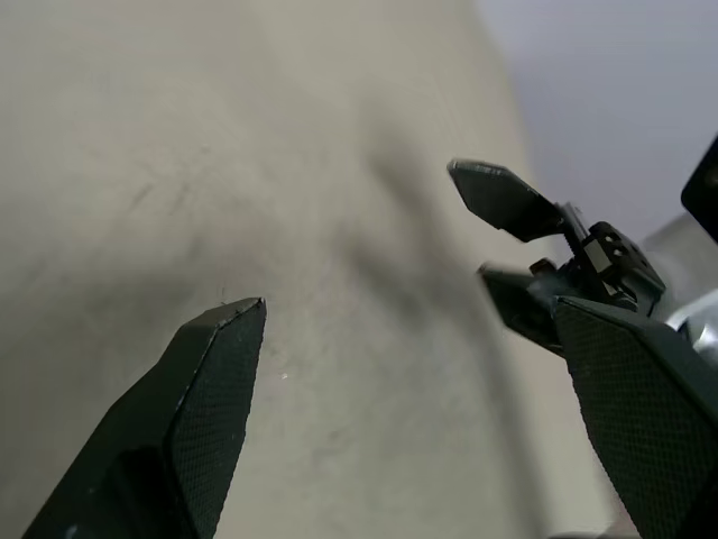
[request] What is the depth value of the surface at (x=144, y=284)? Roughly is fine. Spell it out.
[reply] Thirteen centimetres
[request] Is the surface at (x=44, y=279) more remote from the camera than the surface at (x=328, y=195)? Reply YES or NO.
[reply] NO
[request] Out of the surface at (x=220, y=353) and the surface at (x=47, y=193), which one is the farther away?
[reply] The surface at (x=47, y=193)
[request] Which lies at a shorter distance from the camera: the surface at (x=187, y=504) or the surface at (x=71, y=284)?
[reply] The surface at (x=187, y=504)
